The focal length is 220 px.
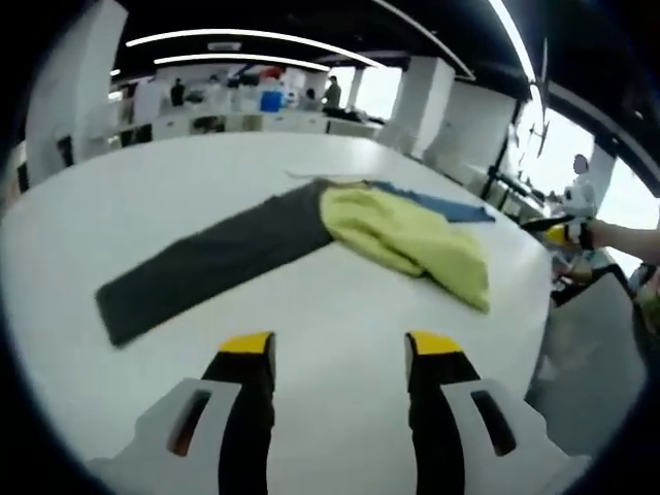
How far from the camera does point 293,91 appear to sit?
4.72m

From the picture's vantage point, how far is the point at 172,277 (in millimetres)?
188

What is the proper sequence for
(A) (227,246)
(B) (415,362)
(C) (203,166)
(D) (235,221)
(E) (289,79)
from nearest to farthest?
1. (B) (415,362)
2. (A) (227,246)
3. (D) (235,221)
4. (C) (203,166)
5. (E) (289,79)

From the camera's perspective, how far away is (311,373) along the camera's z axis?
0.506 ft

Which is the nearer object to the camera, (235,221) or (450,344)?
(450,344)

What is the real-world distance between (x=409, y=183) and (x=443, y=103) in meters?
4.46

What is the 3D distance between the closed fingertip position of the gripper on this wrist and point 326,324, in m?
0.08

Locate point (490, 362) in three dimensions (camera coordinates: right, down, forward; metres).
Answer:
(0.175, 0.138, 0.180)

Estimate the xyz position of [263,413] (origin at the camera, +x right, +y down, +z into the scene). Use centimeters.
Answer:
(-2.9, 6.6, 6.2)

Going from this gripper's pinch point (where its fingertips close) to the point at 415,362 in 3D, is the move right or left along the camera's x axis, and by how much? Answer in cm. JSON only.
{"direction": "right", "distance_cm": 3.5}

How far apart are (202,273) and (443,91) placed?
503.9 centimetres

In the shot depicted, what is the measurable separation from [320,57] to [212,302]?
7.15m

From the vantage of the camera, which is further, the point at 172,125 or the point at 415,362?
the point at 172,125

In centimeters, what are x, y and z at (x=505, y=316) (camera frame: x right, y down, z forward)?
(25.2, 11.0, 24.6)

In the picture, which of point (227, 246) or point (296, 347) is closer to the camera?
point (296, 347)

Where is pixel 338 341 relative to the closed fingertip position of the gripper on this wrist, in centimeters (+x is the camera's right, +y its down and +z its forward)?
(0.3, 3.9, 6.1)

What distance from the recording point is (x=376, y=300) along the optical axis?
23.6 centimetres

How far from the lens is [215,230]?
0.27 m

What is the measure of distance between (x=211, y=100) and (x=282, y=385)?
7.731 ft

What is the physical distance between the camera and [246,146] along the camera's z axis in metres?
0.65

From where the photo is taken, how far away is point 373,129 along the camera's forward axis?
8.877 ft

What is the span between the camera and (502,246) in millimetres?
442

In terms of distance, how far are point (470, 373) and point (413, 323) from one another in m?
0.16

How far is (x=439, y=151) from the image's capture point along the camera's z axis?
4.14m

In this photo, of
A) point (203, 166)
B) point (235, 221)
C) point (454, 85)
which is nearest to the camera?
point (235, 221)

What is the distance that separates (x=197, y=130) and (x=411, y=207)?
15.190 feet

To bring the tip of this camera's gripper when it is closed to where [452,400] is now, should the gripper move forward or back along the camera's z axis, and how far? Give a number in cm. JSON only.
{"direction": "back", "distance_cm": 7.3}
